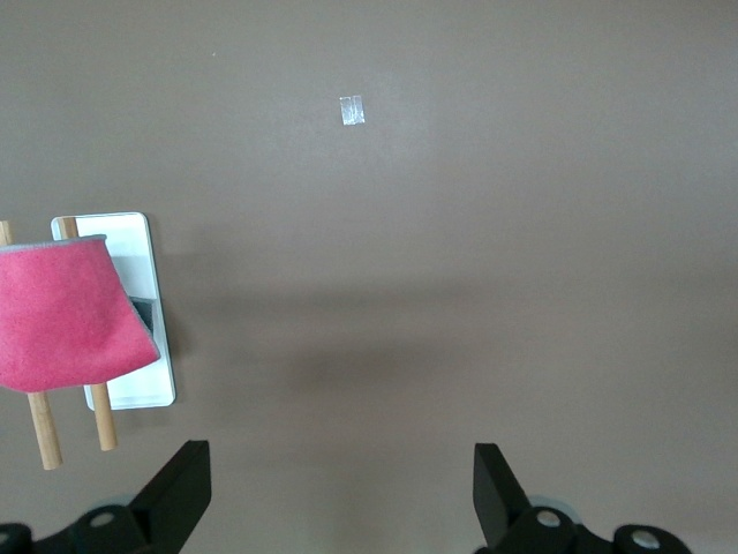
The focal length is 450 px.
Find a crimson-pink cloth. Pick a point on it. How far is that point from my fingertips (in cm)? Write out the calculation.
Where the fingertips would meet: at (344, 451), depth ≈ 16.4 cm
Crimson-pink cloth: at (73, 331), depth ≈ 41.7 cm
Forward = object depth − fingertip depth = 41.7 − 16.4 = 25.3 cm
Right of the fingertips ≈ -27.1 cm
Down from the fingertips ≈ -1.5 cm
Total distance = √(forward² + right² + down²) = √(25.3² + (-27.1)² + (-1.5)²) = 37.1 cm
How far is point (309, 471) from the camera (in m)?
0.59
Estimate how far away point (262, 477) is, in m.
0.59
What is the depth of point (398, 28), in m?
0.49
